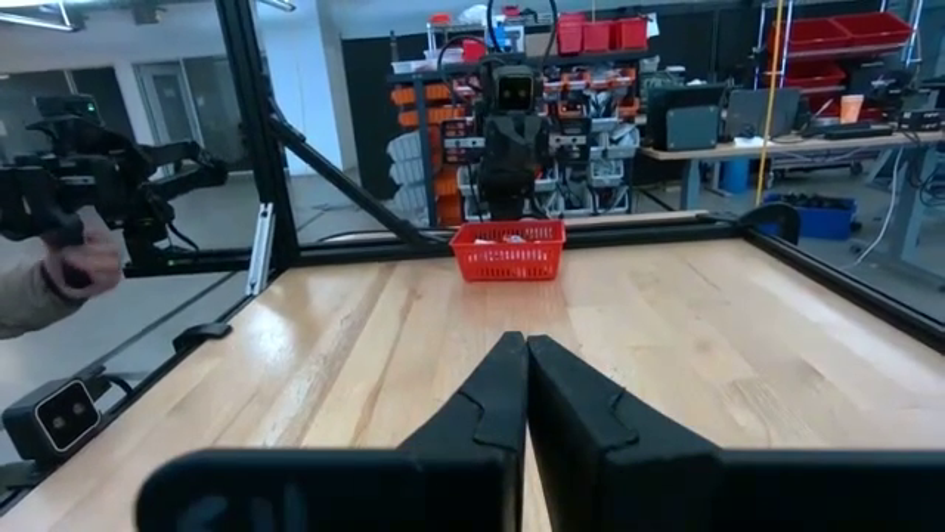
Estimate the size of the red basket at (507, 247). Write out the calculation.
True size: about 14.6 cm
Opposite edges: (454, 251), (563, 249)
Apparent size = sqrt((563 - 454)^2 + (251 - 249)^2) = 109 px
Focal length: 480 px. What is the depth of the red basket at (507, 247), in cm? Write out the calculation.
Depth = focal length * true size / apparent size = 480 * 14.6 / 109 = 64.3 cm
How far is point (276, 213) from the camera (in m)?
0.768
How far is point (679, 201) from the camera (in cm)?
232.1
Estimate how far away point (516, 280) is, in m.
0.665
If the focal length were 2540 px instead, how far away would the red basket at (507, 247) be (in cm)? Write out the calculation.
Depth = focal length * true size / apparent size = 2540 * 14.6 / 109 = 340.2 cm
